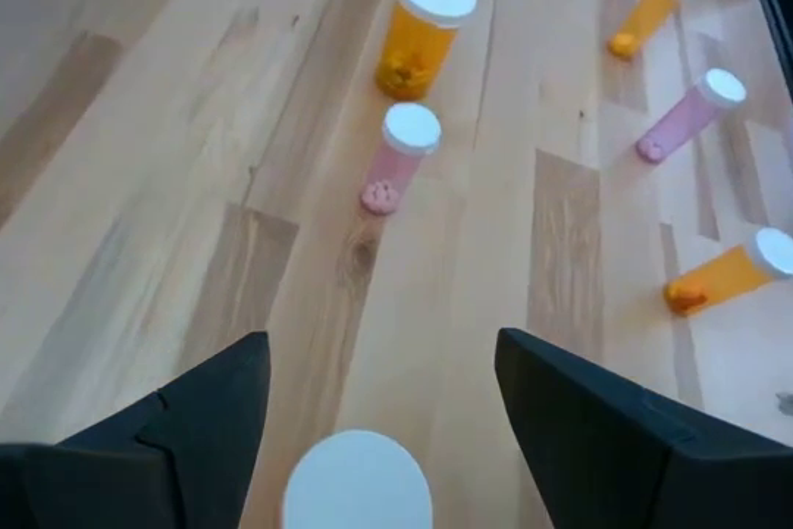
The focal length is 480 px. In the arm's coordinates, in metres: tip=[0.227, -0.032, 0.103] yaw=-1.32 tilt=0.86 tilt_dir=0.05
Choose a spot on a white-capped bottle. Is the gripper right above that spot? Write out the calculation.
White-capped bottle: pixel (357, 478)
Going straight down, the gripper lands at: (303, 433)
Error right in the picture ≈ 0.006 m
Error up in the picture ≈ -0.023 m
Picture right, in the arm's axes = (cos(yaw), sin(yaw)) = (cos(-1.32), sin(-1.32)) = (0.248, -0.969)
Picture up, in the arm's axes = (-sin(yaw), cos(yaw)) = (0.969, 0.248)
Move = error right × picture right + error up × picture up = 0.006 × (0.248, -0.969) + (-0.023) × (0.969, 0.248) = (-0.021, -0.012) m
Goal = tip + move = (0.227, -0.032) + (-0.021, -0.012) = (0.206, -0.044) m
Length of the move = √((-0.021)² + (-0.012)²) = 0.024 m
Lined up (within 0.02 m)? 0.024 ≥ 0.02, so no
